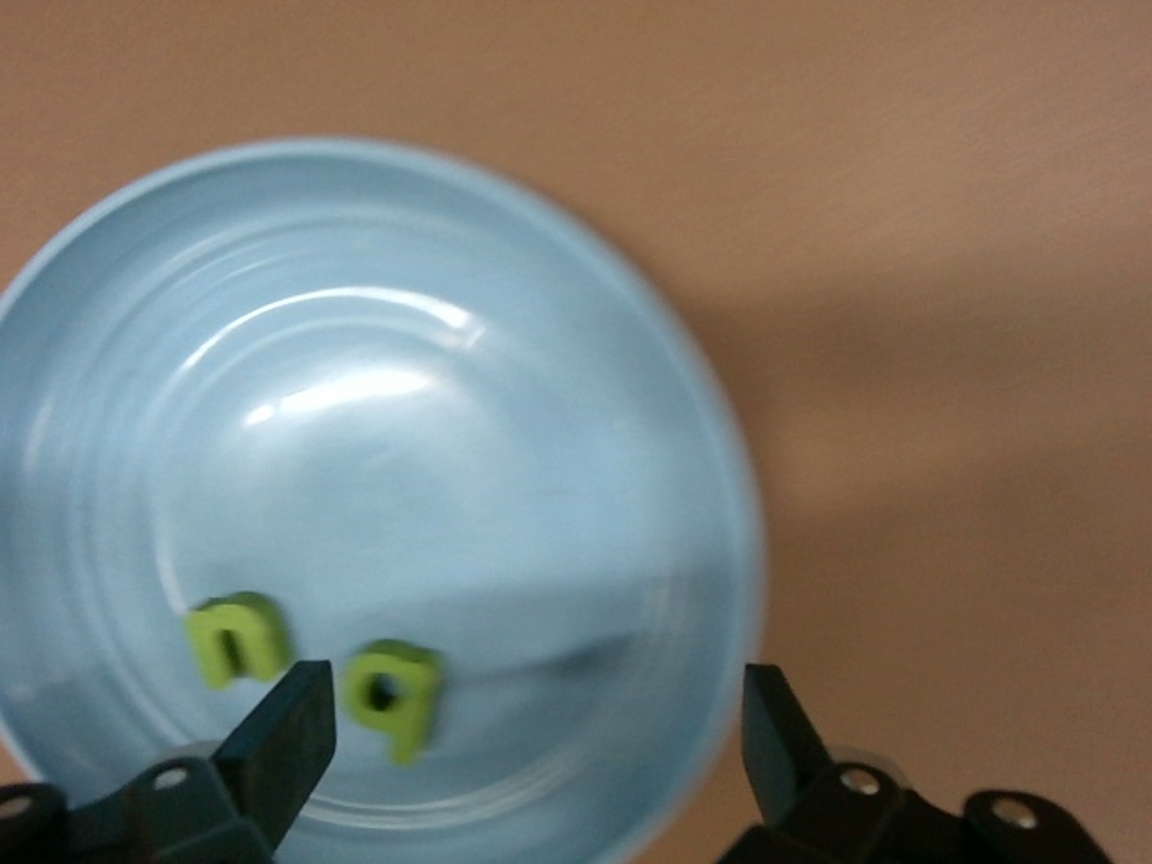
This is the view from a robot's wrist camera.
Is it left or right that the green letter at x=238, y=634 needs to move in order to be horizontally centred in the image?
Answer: right
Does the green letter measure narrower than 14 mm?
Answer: no
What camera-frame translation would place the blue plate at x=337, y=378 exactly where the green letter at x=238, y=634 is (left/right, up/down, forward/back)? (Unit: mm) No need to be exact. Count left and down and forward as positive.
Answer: (28, 67, 4)
